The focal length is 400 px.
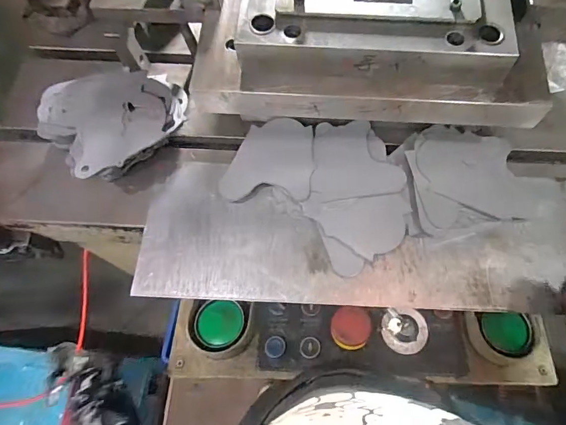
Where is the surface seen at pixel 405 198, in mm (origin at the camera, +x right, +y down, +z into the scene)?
(173, -19, 542)

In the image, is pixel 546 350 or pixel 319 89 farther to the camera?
pixel 546 350

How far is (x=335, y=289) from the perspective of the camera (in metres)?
0.541

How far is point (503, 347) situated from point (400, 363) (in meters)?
0.150

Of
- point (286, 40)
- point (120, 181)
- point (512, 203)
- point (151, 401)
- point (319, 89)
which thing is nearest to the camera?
point (286, 40)

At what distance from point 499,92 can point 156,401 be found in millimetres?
1322

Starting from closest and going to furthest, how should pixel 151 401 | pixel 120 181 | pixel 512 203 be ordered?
1. pixel 512 203
2. pixel 120 181
3. pixel 151 401

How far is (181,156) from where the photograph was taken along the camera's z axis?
62.7 centimetres

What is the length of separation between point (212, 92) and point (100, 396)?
15.06 inches

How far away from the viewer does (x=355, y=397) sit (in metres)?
0.351

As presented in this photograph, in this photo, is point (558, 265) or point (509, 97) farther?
point (558, 265)

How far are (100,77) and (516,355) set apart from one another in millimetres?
698

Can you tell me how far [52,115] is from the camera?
576 millimetres

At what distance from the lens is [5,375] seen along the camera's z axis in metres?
1.320

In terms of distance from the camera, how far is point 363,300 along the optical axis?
53.5cm

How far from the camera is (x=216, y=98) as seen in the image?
19.63 inches

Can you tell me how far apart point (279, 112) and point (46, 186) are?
410 millimetres

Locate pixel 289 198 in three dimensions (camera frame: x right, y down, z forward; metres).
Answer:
(0.011, -0.020, 0.575)

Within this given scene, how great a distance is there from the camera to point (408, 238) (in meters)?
0.554

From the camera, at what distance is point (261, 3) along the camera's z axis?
1.514ft

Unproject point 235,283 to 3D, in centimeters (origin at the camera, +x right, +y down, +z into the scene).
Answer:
(-6.4, 9.6, 55.9)

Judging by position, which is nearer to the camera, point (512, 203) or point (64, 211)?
point (512, 203)

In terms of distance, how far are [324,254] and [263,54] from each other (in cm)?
27.0
